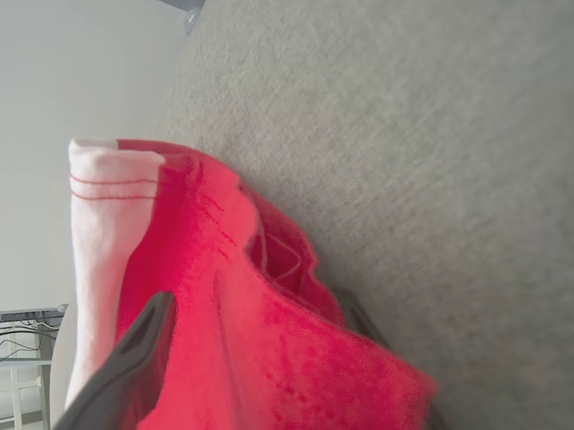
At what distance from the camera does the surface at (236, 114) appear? 149 mm
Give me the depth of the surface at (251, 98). 142 mm
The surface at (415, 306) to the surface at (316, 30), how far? 84 mm
